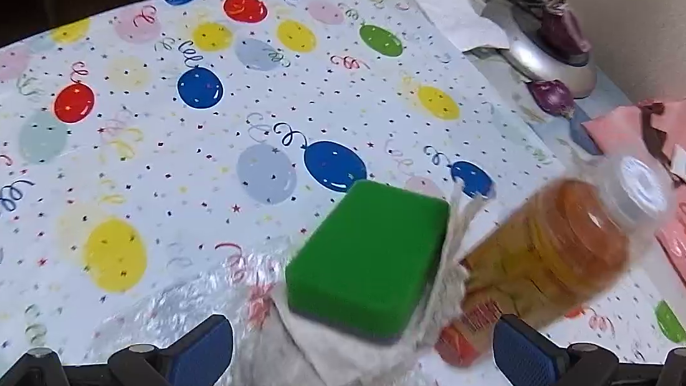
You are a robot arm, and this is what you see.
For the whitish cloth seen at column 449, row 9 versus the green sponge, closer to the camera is the green sponge.
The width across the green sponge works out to 0.072 metres.
